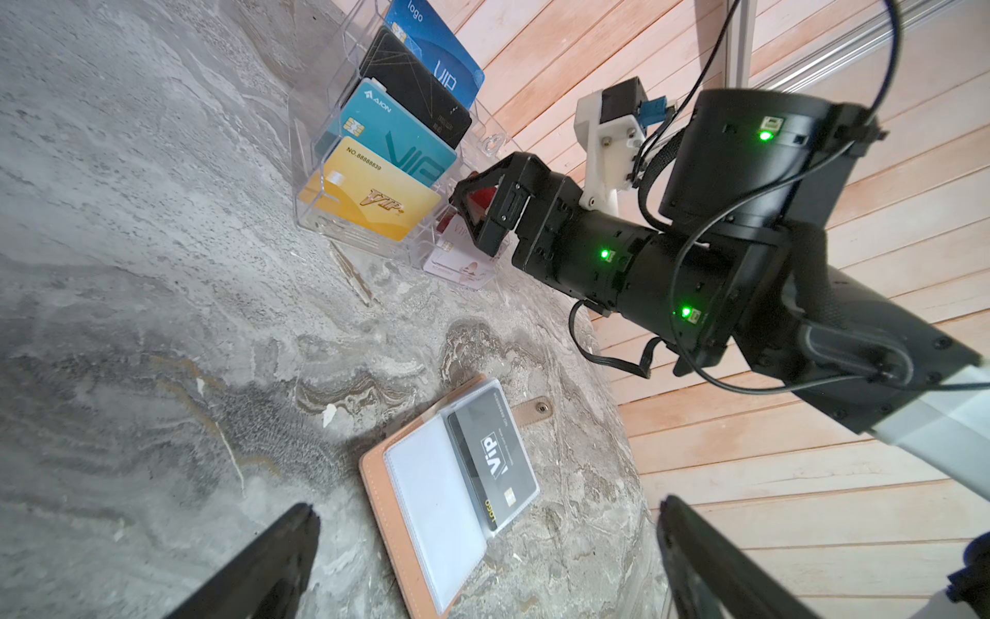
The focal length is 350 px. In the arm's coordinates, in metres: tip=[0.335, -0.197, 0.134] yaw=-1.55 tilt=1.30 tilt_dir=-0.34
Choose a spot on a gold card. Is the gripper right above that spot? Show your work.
Gold card: pixel (369, 192)
Going straight down, the gripper lands at: (264, 557)
Offset right in the picture ≈ -0.022 m, ignoring height (the point only appears right of the landing spot because of the viewpoint)
Offset up in the picture ≈ 0.193 m
Picture right, in the arm's axes = (cos(yaw), sin(yaw)) = (cos(-1.55), sin(-1.55)) = (0.021, -1.000)
Picture up, in the arm's axes = (-sin(yaw), cos(yaw)) = (1.000, 0.021)
Move = offset right × picture right + offset up × picture up = -0.022 × (0.021, -1.000) + 0.193 × (1.000, 0.021) = (0.193, 0.026) m
Target = tip + move = (0.335, -0.197) + (0.193, 0.026) = (0.528, -0.171) m
Length of the move = √(0.193² + 0.026²) = 0.195 m
Lined up (within 0.02 m)? 0.195 ≥ 0.02, so no
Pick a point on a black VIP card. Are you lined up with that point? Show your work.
Black VIP card: pixel (390, 63)
Going straight down, the gripper lands at: (264, 557)
Offset right in the picture ≈ -0.057 m, ignoring height (the point only appears right of the landing spot because of the viewpoint)
Offset up in the picture ≈ 0.216 m
Picture right, in the arm's axes = (cos(yaw), sin(yaw)) = (cos(-1.55), sin(-1.55)) = (0.021, -1.000)
Picture up, in the arm's axes = (-sin(yaw), cos(yaw)) = (1.000, 0.021)
Move = offset right × picture right + offset up × picture up = -0.057 × (0.021, -1.000) + 0.216 × (1.000, 0.021) = (0.215, 0.062) m
Target = tip + move = (0.335, -0.197) + (0.215, 0.062) = (0.550, -0.135) m
Length of the move = √(0.215² + 0.062²) = 0.224 m
Lined up (within 0.02 m)? 0.224 ≥ 0.02, so no
